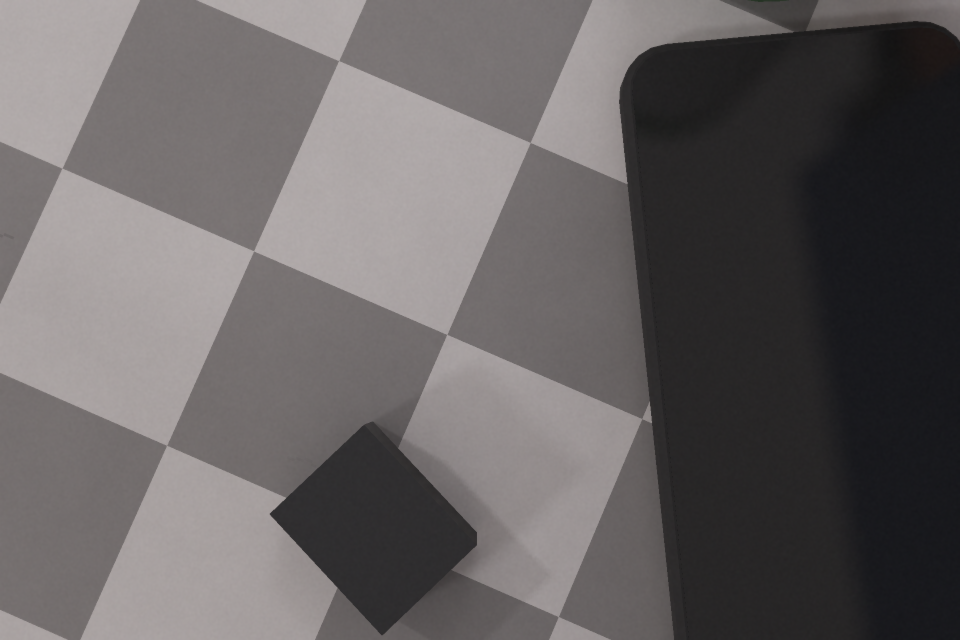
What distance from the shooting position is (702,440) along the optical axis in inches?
8.67

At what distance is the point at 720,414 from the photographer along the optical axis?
0.221m

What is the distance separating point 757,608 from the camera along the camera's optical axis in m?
0.218

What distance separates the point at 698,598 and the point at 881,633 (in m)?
0.038

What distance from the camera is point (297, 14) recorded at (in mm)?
234

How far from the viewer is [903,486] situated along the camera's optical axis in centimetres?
22.0

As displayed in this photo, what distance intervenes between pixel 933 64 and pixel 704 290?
0.069m

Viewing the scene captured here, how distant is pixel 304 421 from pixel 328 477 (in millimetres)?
22

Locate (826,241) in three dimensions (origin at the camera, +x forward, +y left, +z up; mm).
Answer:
(223, -73, 16)

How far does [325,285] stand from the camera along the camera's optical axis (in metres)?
0.230

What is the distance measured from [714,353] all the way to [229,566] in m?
0.112

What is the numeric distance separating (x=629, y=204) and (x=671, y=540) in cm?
7.2

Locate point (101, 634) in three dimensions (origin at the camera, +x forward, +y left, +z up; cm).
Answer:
(22.6, 8.1, -6.7)

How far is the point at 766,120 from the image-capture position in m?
0.224

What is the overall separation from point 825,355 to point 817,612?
0.174ft

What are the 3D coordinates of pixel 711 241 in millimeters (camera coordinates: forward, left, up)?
(223, -49, 16)

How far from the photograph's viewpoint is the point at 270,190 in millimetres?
231

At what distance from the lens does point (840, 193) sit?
223 millimetres
